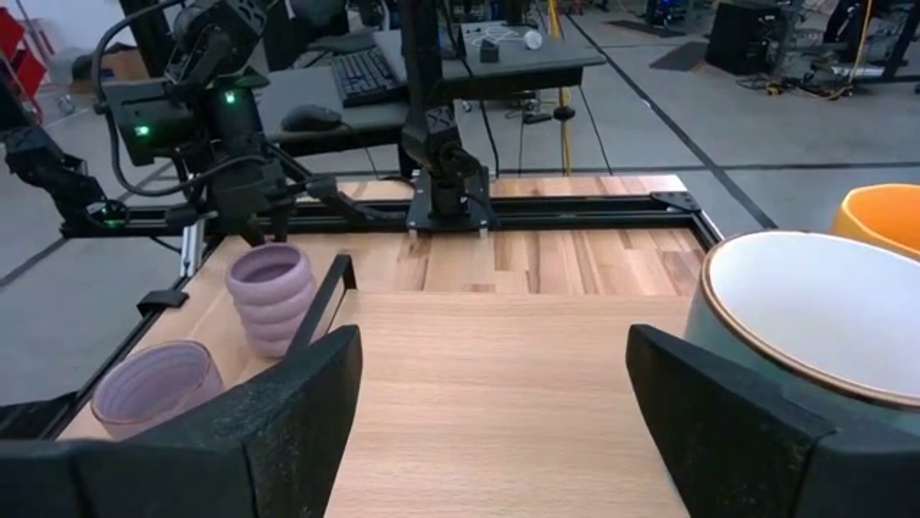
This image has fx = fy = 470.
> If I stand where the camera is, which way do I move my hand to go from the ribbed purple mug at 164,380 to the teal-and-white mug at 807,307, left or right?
Right
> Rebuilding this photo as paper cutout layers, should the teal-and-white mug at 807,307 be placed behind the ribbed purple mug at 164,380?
No
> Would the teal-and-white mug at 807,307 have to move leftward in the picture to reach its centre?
Yes
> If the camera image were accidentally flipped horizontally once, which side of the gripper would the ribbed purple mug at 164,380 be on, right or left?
Right
